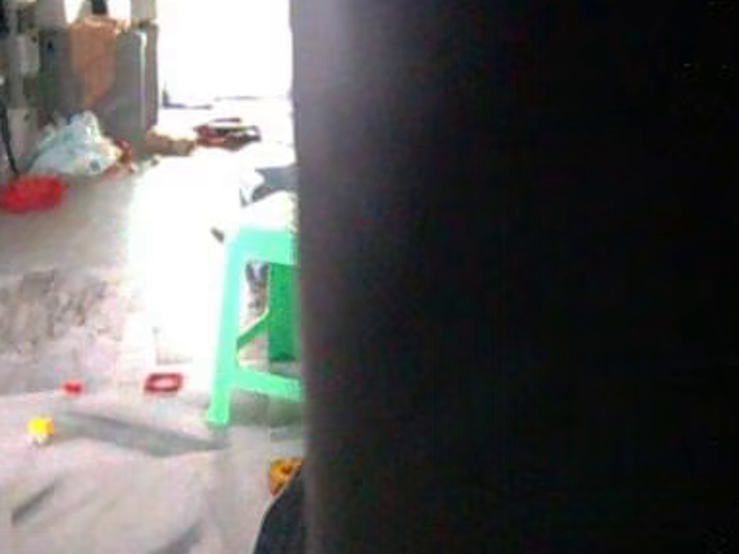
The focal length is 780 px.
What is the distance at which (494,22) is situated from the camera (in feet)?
0.157

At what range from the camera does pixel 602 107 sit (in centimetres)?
4.9

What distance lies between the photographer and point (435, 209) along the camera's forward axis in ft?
0.165

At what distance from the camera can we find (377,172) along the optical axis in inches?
1.95

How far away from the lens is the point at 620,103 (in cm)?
4.9

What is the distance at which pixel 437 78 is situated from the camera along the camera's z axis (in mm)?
48

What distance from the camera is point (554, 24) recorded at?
0.158 ft

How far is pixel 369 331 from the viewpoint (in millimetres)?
52

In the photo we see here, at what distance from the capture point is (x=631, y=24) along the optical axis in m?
0.048
